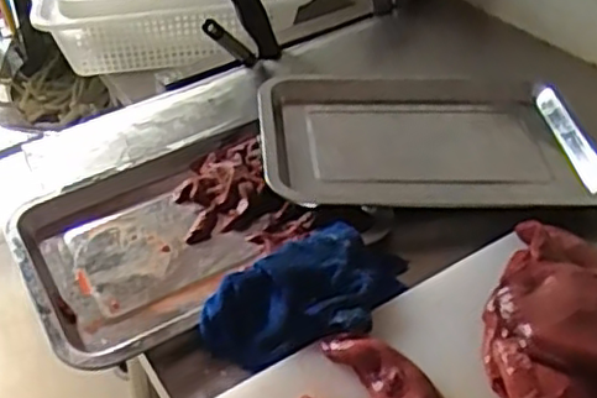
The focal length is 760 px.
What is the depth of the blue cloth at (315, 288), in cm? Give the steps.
Endpoints: (200, 334), (403, 260)
Actual size ≈ 16.7 cm
Apparent size = sqrt((403 - 200)^2 + (334 - 260)^2) = 216 px
Depth = focal length * actual size / apparent size = 760 * 16.7 / 216 = 58.8 cm
